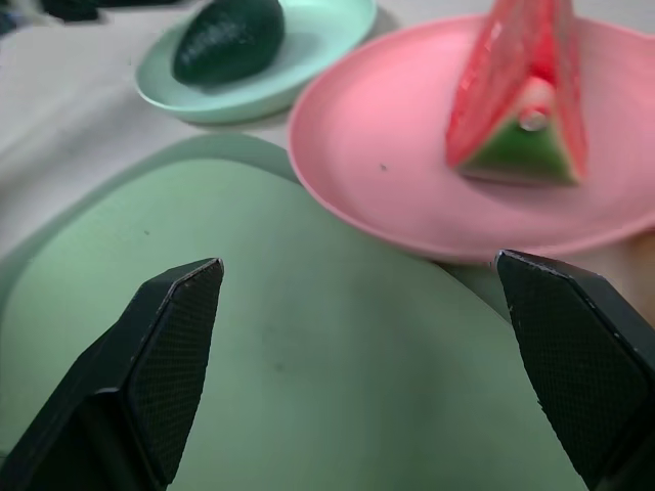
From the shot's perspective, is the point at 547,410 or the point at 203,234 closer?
the point at 547,410

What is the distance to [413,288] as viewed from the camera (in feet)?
0.55

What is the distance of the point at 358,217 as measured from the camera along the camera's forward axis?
0.618 feet

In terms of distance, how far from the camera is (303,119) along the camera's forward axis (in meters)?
0.22

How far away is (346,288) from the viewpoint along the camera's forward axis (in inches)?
6.89

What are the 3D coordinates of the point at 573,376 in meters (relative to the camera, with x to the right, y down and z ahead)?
(0.045, 0.023, 0.071)

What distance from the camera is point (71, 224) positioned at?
0.857 ft

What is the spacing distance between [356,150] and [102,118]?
252 millimetres

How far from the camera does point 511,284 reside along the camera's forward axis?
93 mm

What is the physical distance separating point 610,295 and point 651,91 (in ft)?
0.58

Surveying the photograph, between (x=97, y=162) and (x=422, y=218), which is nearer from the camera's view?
(x=422, y=218)

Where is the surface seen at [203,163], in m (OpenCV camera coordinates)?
(-0.077, -0.053, 0.262)

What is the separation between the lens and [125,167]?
290 mm

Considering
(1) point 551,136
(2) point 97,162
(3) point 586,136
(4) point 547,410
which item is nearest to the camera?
(4) point 547,410

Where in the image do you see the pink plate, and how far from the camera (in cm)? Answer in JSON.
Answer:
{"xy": [410, 174], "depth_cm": 20.5}

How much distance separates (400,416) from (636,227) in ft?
0.34

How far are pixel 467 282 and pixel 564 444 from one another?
0.09m

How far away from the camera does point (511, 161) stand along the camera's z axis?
0.16 metres
